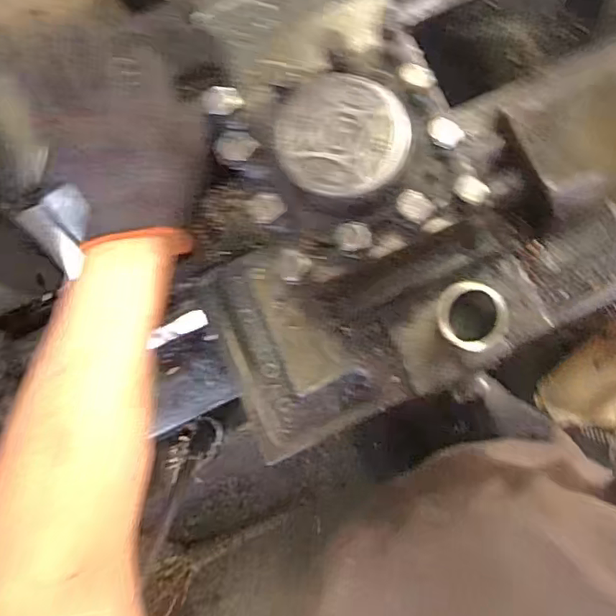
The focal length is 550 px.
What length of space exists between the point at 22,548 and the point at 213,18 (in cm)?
47.2

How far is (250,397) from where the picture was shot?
58.0 centimetres

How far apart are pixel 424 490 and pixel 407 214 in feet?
0.719

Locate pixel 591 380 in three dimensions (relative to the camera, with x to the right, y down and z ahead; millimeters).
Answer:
(573, 145, 1058)

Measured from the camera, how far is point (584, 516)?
28.6cm

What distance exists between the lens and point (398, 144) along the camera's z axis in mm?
343

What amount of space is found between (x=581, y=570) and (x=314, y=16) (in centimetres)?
53.5

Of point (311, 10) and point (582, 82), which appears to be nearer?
point (582, 82)

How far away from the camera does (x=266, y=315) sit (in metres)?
0.579

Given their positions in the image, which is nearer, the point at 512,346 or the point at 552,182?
the point at 552,182

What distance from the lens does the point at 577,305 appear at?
1.681ft

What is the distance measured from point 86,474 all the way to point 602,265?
0.468m

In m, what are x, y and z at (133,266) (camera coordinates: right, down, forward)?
(-0.108, -0.030, 0.383)

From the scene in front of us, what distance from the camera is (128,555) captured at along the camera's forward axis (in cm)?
37.9

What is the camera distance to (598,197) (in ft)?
1.470

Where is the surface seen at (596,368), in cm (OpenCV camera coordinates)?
(58.9, 12.4, 106.3)

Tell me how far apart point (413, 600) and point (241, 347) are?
0.325m

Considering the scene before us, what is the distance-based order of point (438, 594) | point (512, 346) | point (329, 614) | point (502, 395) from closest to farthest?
point (438, 594)
point (329, 614)
point (512, 346)
point (502, 395)

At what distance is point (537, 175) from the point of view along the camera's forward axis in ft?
1.446

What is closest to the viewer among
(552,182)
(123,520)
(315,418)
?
(123,520)

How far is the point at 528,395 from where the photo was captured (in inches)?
53.62

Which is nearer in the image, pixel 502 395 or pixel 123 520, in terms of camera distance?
pixel 123 520

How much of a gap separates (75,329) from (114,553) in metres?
0.132
